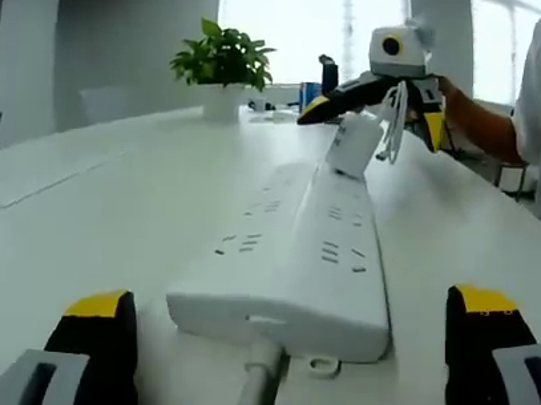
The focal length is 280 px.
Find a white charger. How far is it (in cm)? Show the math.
Pixel: (352, 145)
Edge pixels: (335, 136), (374, 152)
Span in the image = sqrt((374 - 335)**2 + (152 - 136)**2) = 42 px
Physical span ~ 4.1 cm
Distance = focal length * physical span / span in the image = 280 * 4.1 / 42 = 27.3 cm
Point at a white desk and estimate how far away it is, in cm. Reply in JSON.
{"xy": [85, 217], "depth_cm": 21.1}
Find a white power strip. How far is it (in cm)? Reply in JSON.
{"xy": [291, 243], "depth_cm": 12.4}
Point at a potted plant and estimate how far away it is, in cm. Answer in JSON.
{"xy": [223, 60], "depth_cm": 87.5}
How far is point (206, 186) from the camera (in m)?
0.302
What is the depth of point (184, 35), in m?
2.391
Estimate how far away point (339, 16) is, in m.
2.299
